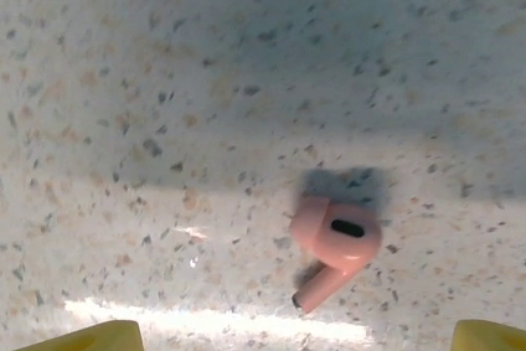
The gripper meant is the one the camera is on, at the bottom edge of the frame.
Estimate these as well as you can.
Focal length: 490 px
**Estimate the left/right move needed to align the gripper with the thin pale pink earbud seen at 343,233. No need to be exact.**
For the thin pale pink earbud seen at 343,233: 1 cm to the right.

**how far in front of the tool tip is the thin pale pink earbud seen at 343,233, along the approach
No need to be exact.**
Roughly 2 cm.

